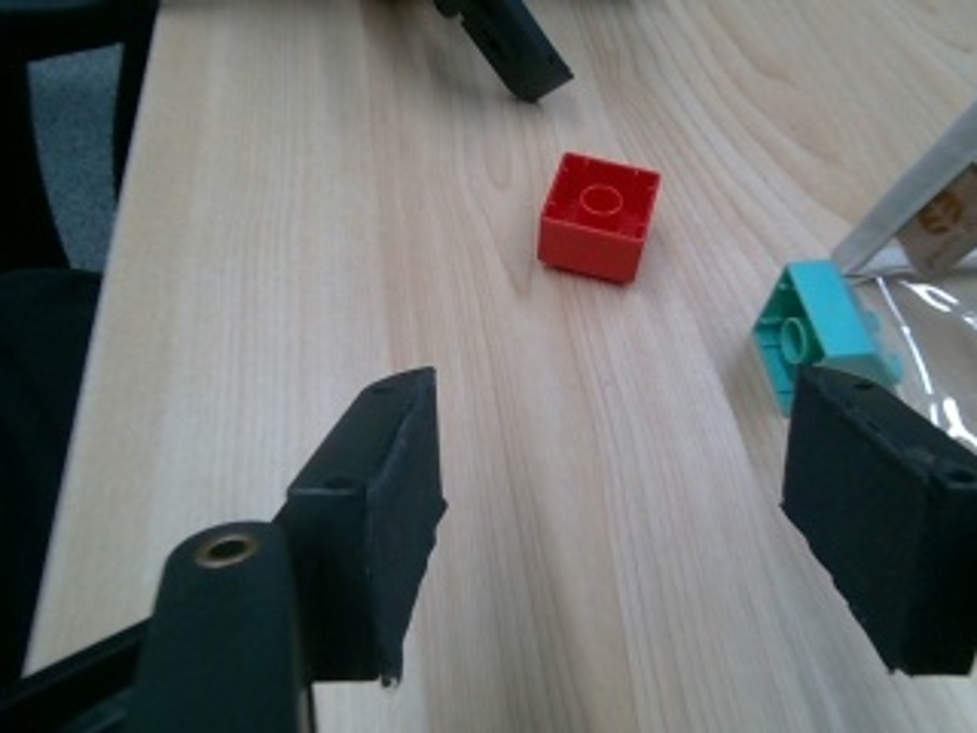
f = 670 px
Operator: Does nudging the red block at (596, 215) on its right side, as the camera sees it, move it closer or farther, relative to the teal block at (816, 328)? Format: JSON
Robot: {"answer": "farther"}
Operator: To bring the teal block at (816, 328) toward the red block at (596, 215), should the gripper drag it rightward in the image? Format: JSON
Robot: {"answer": "no"}
Operator: In OpenGL-style texture coordinates with v = 0 at the bottom of the image, which has the smaller v, the red block at (596, 215) or the teal block at (816, 328)? Format: JSON
Robot: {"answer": "the teal block"}
Operator: Rotate this image 180 degrees: would the red block at (596, 215) then appear higher than the teal block at (816, 328)? Format: JSON
Robot: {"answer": "no"}
